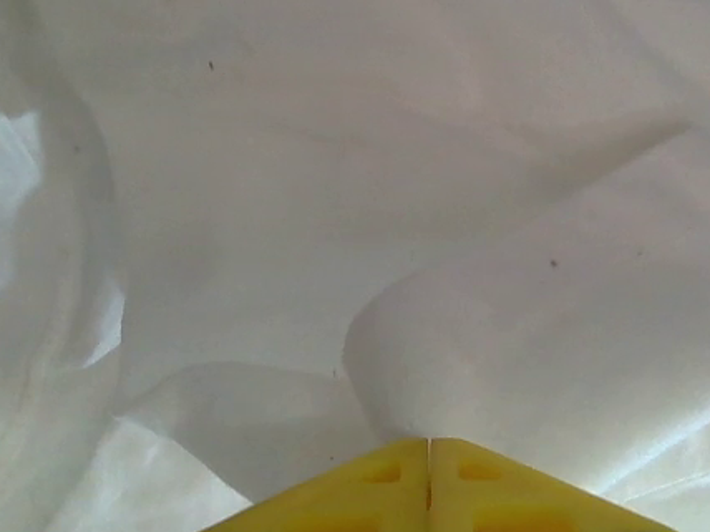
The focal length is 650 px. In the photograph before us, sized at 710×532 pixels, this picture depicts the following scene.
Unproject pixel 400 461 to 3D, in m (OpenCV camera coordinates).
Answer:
(0.006, 0.025, 0.084)

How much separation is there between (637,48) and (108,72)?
0.144 meters

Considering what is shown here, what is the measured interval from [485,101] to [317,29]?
0.051m

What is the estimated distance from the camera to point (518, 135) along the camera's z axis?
185mm

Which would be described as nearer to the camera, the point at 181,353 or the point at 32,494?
the point at 181,353

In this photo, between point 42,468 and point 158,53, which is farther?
point 42,468

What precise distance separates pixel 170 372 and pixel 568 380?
0.116m

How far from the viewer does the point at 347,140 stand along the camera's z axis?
188mm

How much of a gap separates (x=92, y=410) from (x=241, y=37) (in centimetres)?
12.2

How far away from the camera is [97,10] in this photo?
17.3cm

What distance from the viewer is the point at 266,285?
19.0cm

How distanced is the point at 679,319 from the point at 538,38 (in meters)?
0.096

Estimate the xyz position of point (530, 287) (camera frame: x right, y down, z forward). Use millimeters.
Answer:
(53, 6, 192)

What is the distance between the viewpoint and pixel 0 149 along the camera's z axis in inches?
7.19

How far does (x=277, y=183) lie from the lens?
0.615ft

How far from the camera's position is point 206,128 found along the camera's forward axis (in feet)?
0.598

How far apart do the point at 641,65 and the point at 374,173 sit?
0.268ft

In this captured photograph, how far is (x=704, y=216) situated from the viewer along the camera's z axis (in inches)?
7.49

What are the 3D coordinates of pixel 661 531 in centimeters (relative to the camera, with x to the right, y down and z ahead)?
(3.1, 2.7, 6.5)

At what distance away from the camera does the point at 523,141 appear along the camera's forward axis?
0.185 meters
